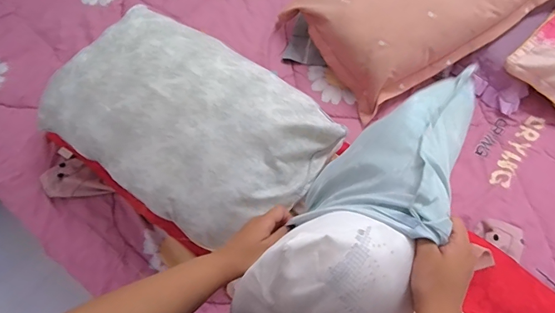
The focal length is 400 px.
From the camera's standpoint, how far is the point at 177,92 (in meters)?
0.747

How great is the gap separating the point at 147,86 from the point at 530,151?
888 mm

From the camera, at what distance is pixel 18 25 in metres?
1.177

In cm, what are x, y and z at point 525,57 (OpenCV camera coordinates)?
(60.3, -24.0, 94.9)

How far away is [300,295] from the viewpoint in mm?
389

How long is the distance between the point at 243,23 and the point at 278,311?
0.954 metres

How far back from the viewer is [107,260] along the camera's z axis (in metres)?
0.904

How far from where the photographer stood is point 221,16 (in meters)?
1.199

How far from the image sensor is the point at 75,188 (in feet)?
3.064

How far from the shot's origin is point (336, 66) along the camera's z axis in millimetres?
1024

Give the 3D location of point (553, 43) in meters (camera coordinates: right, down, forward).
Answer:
(0.662, -0.271, 0.934)

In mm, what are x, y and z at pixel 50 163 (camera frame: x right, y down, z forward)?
(-530, 17, 982)

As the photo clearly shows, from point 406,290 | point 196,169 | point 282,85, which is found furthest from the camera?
point 282,85

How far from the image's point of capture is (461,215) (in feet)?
2.943

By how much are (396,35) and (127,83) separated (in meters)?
0.595

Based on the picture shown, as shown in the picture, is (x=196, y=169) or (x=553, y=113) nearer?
(x=196, y=169)

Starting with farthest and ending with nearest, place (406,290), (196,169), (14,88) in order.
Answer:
(14,88), (196,169), (406,290)

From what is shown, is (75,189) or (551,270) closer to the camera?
(551,270)

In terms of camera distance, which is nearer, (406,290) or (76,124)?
(406,290)

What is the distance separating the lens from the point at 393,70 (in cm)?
93.3

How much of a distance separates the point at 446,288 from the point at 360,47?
2.268ft

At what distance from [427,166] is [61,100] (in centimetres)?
70.0

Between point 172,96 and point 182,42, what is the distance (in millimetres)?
110
